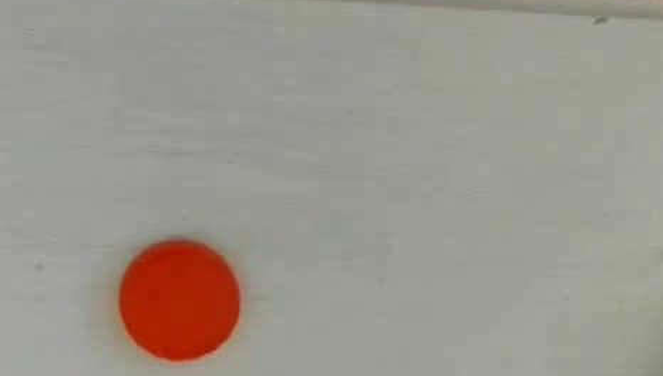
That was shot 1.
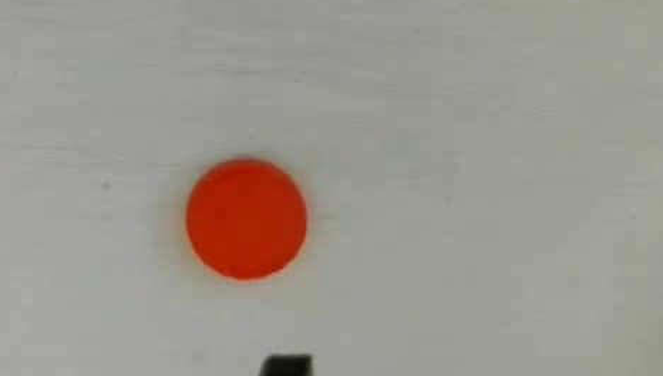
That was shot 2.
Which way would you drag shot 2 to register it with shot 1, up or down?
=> down
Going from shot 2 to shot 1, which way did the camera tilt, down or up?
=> up
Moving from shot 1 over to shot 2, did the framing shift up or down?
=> down
